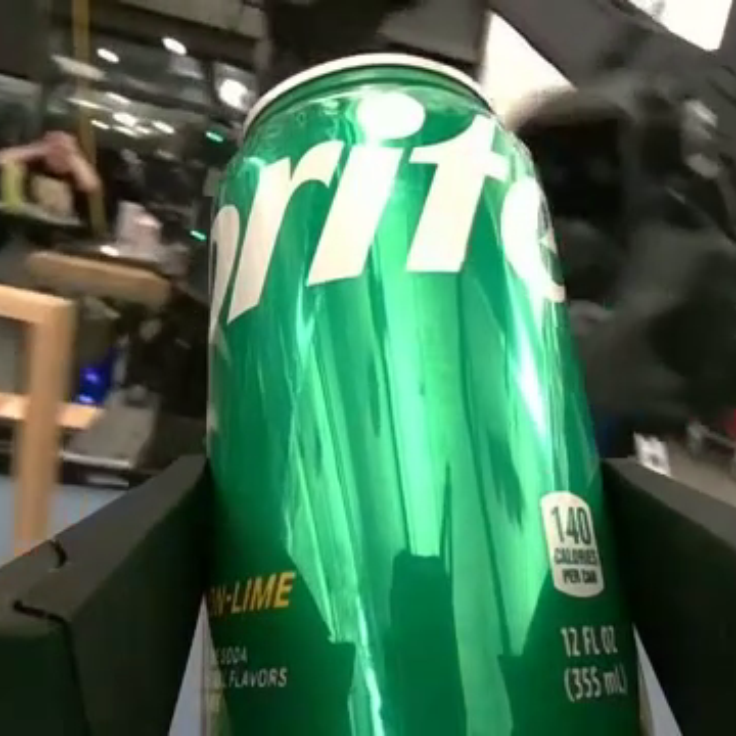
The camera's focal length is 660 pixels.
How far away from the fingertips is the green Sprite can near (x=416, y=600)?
30 millimeters from the fingertips.
